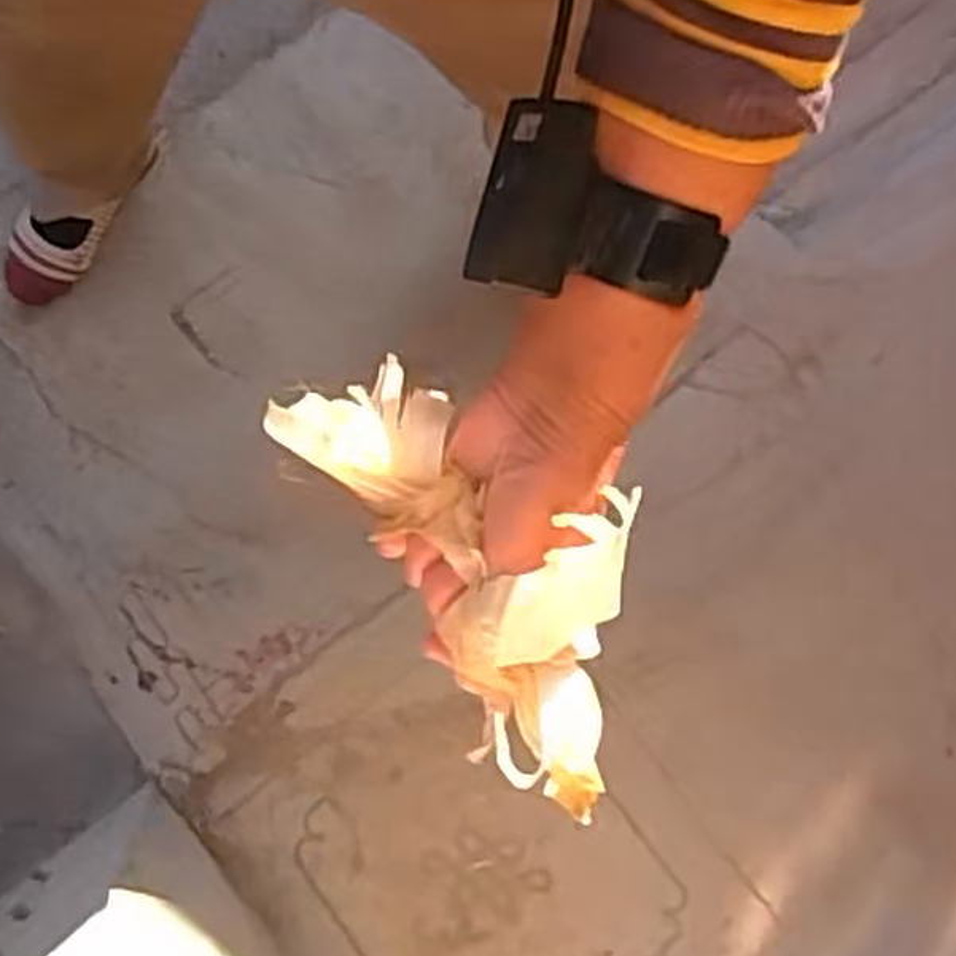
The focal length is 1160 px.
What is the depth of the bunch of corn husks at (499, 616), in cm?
48.2
